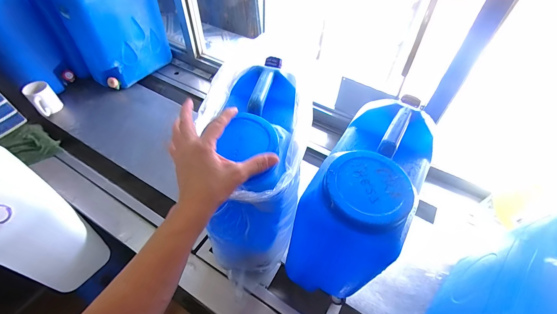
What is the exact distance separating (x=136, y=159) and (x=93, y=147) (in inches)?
6.93

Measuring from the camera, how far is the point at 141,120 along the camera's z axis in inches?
40.98

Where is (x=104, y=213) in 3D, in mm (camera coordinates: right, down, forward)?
(-508, 164, 800)

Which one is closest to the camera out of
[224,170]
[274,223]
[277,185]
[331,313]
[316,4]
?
[224,170]

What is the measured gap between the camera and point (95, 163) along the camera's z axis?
3.115 feet

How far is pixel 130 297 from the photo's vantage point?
0.283 meters

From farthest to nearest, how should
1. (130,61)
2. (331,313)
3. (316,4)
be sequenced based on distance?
(316,4) → (130,61) → (331,313)

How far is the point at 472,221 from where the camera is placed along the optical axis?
0.813 metres

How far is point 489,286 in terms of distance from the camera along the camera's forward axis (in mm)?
466

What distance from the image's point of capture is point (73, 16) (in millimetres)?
948

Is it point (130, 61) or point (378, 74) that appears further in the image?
point (378, 74)

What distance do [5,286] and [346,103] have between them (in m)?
1.374

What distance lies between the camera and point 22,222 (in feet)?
2.075

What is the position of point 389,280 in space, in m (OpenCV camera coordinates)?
(0.283, 0.314, 0.701)

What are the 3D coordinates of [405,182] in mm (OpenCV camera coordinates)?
(175, 35, 378)

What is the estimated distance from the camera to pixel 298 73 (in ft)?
4.924

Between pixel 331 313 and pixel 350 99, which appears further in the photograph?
pixel 350 99

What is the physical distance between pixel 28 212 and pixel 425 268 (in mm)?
998

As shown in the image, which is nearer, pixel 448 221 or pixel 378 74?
pixel 448 221

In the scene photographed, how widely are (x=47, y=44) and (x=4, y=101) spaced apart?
10.22 inches

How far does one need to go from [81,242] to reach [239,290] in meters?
0.489

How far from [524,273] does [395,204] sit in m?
0.254

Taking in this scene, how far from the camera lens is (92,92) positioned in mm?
1178
